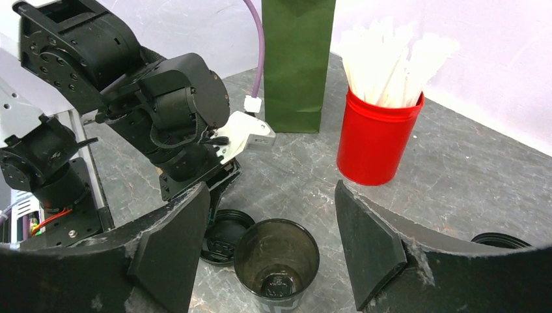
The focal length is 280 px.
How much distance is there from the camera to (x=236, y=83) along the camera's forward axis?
2.452 feet

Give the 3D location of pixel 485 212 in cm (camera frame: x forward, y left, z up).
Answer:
(43.0, -32.5, -8.5)

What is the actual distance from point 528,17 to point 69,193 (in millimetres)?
824

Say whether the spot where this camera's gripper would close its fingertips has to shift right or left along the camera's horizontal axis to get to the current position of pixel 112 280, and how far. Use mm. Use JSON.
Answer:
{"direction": "left", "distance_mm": 34}

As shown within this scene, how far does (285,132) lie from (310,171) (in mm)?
119

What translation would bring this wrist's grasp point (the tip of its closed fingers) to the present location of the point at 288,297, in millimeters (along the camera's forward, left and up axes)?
(111, -15, -113)

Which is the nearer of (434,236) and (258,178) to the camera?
(434,236)

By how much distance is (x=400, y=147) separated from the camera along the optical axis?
428mm

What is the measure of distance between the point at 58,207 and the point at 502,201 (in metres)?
0.699

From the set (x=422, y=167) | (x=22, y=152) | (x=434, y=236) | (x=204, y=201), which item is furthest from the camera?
(x=422, y=167)

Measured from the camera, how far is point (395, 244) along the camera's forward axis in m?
0.076

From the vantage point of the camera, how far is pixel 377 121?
39.3 centimetres

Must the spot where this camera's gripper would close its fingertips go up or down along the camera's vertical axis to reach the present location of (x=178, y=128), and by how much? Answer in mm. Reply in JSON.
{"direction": "up", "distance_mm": 43}

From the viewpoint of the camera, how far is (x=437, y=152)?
1.749 ft

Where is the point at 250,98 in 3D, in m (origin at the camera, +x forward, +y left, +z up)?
(0.357, 0.031, 0.074)

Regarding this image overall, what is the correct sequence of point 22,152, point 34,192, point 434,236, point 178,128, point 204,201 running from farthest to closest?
point 34,192, point 22,152, point 178,128, point 204,201, point 434,236

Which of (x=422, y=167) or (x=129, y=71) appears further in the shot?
(x=422, y=167)

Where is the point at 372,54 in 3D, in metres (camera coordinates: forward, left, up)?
(0.373, -0.130, 0.137)

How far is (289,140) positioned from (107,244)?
1.659ft

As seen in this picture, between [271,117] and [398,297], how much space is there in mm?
503

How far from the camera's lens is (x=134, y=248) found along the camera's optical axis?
7.1cm

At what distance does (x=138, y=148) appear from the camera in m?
0.293

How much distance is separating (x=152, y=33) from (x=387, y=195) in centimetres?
63.7

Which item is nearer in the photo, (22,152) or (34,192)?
(22,152)

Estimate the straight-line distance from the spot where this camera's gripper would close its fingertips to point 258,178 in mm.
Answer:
347

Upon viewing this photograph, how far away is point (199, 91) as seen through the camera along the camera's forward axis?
243 mm

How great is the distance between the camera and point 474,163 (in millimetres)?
510
